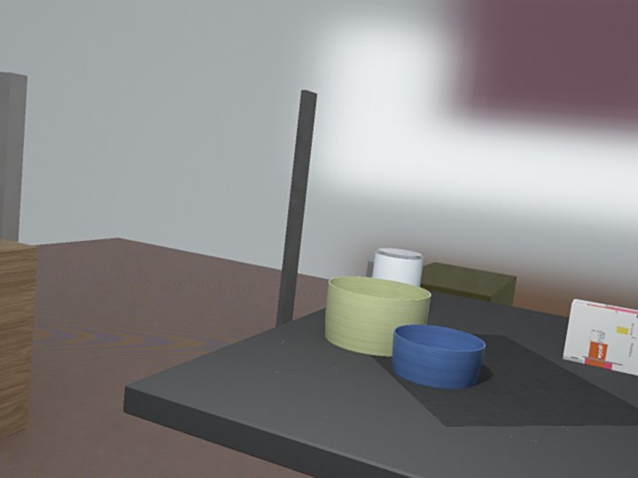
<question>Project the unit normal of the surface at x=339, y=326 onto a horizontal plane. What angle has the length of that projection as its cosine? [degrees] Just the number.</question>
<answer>3</answer>
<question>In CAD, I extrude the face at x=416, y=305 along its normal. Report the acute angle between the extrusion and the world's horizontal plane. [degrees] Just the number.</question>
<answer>0</answer>
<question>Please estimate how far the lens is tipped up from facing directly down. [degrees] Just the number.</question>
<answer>83</answer>
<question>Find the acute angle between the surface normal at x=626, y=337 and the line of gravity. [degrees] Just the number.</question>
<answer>90</answer>
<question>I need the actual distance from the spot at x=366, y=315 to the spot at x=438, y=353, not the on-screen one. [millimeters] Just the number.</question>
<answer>125</answer>
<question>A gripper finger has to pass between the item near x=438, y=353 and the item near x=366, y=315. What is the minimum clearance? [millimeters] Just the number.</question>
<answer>8</answer>
